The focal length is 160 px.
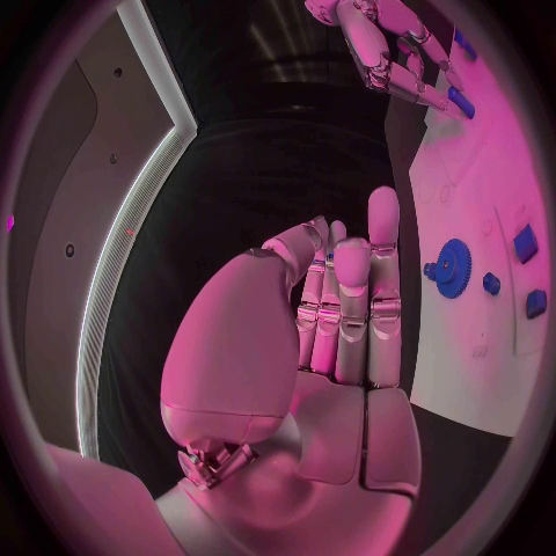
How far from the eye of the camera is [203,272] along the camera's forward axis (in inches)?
28.72

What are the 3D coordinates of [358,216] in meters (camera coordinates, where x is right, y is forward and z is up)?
(0.341, 0.627, 0.220)

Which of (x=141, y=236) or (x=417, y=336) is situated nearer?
(x=417, y=336)

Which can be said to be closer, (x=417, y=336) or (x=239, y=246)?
(x=417, y=336)

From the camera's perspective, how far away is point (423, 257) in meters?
0.20

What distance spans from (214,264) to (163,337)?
1.383ft

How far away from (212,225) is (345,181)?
2.330ft

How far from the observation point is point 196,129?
111.6cm

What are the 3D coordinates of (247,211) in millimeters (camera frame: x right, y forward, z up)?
(-167, 763, 271)

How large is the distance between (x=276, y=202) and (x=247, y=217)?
0.505 feet

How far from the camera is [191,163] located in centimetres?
103.9

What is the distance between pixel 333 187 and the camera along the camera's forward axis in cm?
68.9

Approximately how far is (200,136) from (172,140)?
0.28 meters

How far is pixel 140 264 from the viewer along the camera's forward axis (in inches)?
33.06

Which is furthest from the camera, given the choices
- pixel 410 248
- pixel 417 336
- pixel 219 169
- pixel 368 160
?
pixel 219 169

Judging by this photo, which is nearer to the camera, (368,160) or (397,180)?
(397,180)

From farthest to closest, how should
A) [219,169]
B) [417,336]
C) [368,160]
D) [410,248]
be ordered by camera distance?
[219,169]
[368,160]
[410,248]
[417,336]

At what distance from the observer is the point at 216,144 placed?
3.339 ft

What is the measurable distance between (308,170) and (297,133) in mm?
298

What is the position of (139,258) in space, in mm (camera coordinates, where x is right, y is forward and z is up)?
(-1000, 860, 112)

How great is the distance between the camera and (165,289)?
749 mm

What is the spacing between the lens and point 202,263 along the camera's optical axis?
745 mm

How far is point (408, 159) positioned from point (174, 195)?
1.33 meters
